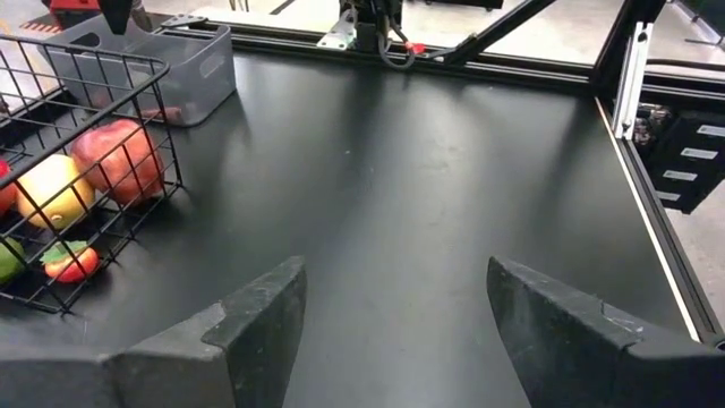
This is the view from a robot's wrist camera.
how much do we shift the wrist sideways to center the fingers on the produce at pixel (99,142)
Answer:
From here, 242 mm left.
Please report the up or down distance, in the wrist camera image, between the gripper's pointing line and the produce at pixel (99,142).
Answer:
You need 1 mm up.
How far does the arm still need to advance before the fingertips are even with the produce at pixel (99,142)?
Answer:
About 217 mm along the axis.
